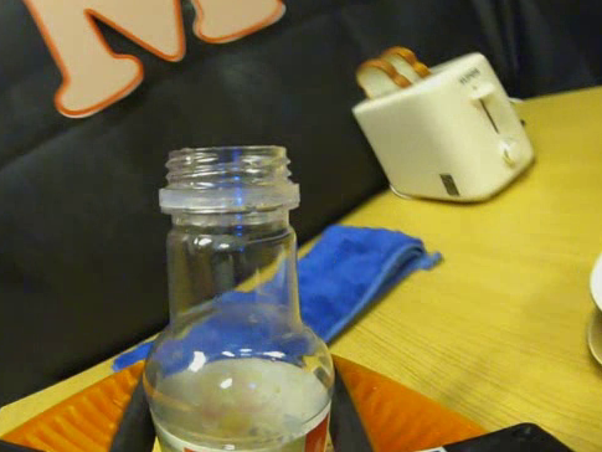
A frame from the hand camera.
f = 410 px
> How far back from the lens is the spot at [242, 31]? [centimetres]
44
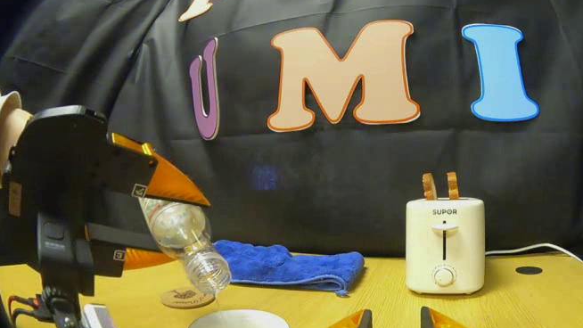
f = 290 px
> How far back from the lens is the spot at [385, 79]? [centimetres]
65
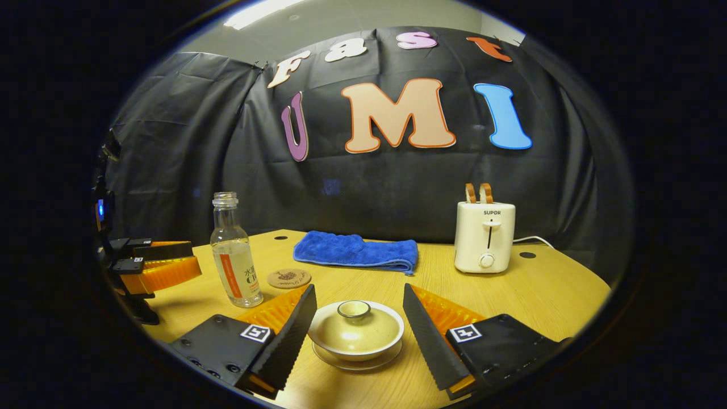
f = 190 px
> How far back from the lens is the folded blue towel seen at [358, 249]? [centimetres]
47
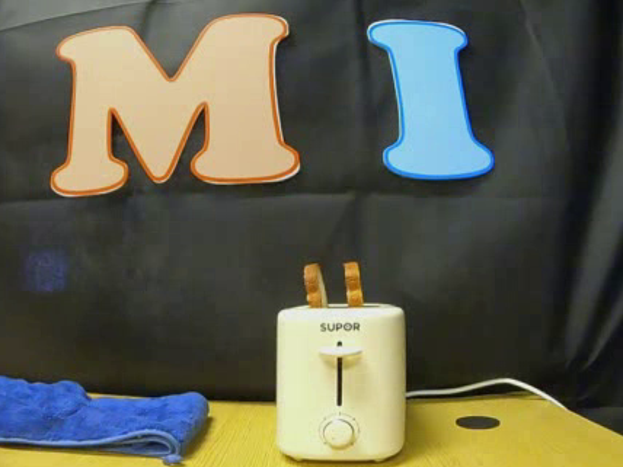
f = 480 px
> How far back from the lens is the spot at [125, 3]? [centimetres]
72
